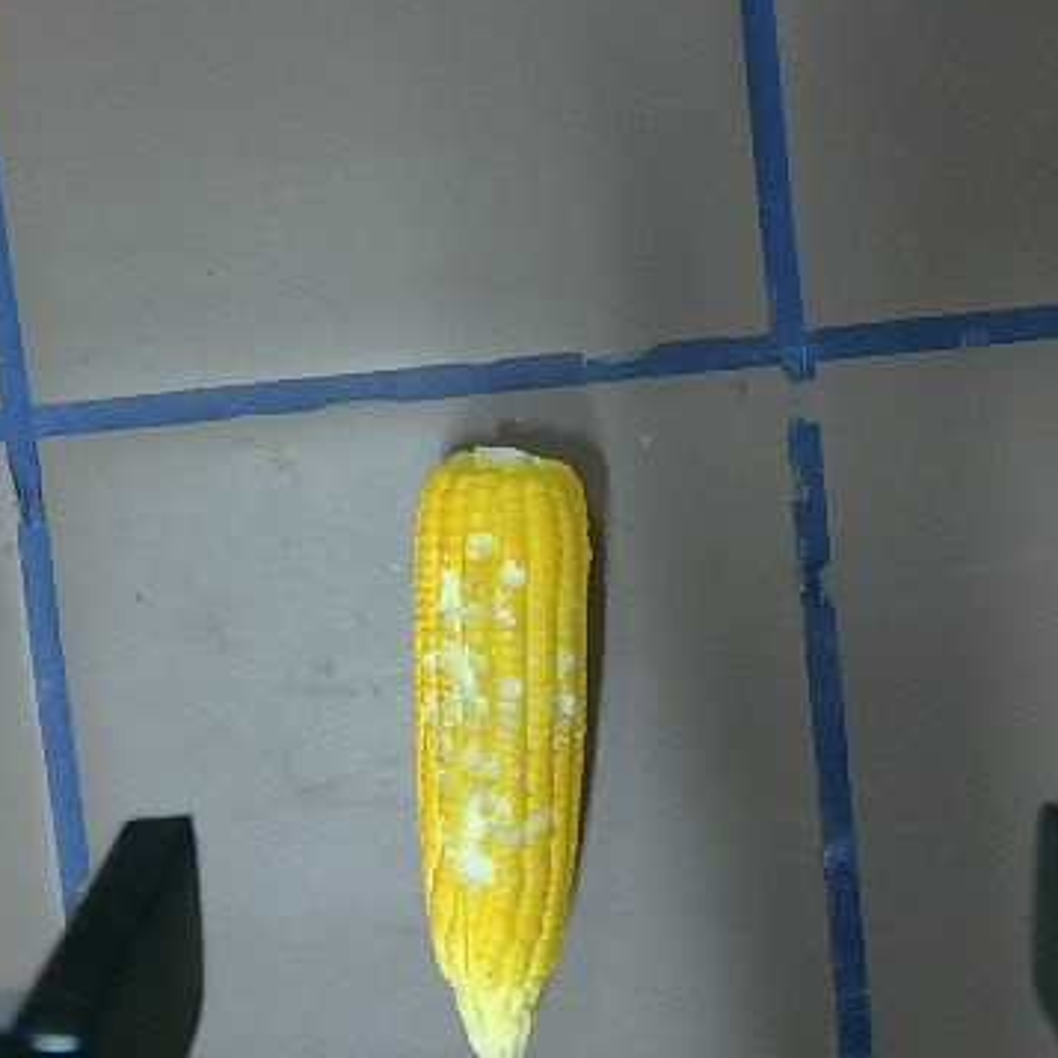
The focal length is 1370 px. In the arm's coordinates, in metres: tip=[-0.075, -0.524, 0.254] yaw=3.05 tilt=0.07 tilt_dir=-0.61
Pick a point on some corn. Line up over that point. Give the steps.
Corn: at (502, 537)
Where the gripper would land: (595, 480)
Gap right in the picture ≈ -0.026 m
Gap up in the picture ≈ -0.007 m
Picture right, in the arm's axes = (cos(yaw), sin(yaw)) = (cos(3.05), sin(3.05)) = (-0.996, 0.091)
Picture up, in the arm's axes = (-sin(yaw), cos(yaw)) = (-0.091, -0.996)
Move = gap right × picture right + gap up × picture up = -0.026 × (-0.996, 0.091) + (-0.007) × (-0.091, -0.996) = (0.027, 0.005) m
New position = tip + move = (-0.075, -0.524) + (0.027, 0.005) = (-0.048, -0.519) m
Distance to move = √(0.027² + 0.005²) = 0.027 m
Lined up before the move (within 0.02 m)? 0.027 ≥ 0.02, so no
